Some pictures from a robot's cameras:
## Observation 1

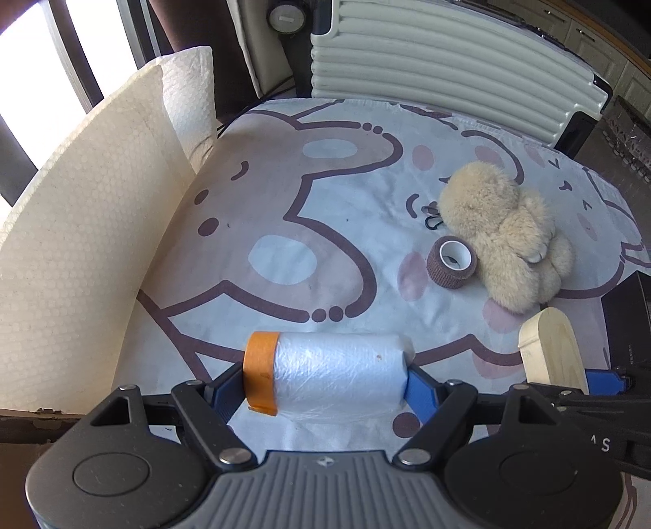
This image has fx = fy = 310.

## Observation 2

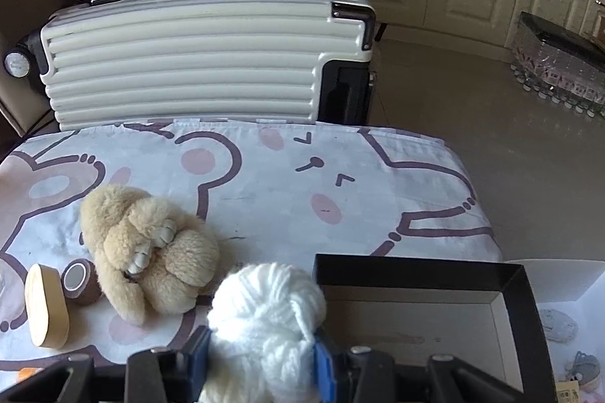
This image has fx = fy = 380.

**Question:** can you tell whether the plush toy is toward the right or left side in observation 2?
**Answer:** left

